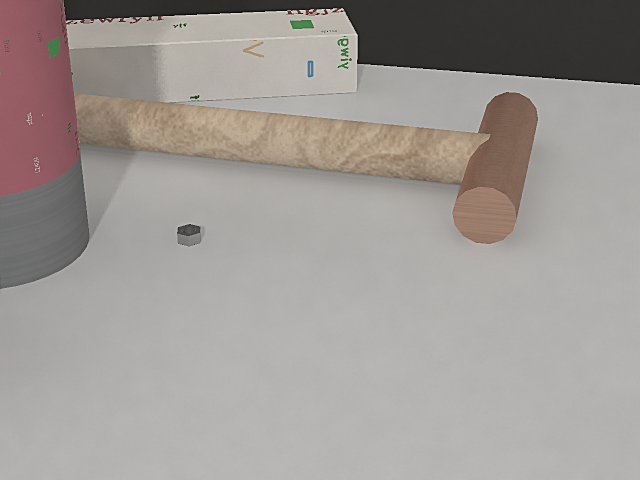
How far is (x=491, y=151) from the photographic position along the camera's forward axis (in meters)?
0.496

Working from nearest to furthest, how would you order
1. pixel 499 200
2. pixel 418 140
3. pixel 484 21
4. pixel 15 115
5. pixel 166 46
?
1. pixel 15 115
2. pixel 499 200
3. pixel 418 140
4. pixel 166 46
5. pixel 484 21

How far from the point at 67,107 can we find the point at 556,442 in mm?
224

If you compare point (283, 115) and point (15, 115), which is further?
point (283, 115)

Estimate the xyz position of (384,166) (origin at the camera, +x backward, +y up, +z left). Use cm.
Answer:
(-52.0, 3.4, -3.0)

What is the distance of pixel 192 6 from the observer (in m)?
0.988

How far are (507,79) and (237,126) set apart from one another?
0.626 feet

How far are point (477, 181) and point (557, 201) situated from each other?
5.9 centimetres

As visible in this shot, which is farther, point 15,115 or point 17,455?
point 15,115

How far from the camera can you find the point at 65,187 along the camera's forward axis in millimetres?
448

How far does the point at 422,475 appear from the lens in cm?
34.8

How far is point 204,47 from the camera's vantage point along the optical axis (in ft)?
1.979

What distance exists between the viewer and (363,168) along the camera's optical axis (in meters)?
0.524

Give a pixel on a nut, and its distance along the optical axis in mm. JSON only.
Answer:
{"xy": [189, 235], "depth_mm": 473}

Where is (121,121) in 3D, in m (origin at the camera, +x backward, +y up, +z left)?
(-0.545, 0.057, 0.096)

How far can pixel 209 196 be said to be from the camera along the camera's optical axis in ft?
1.694

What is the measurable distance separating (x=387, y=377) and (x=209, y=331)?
0.232 feet

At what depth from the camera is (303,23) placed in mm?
628
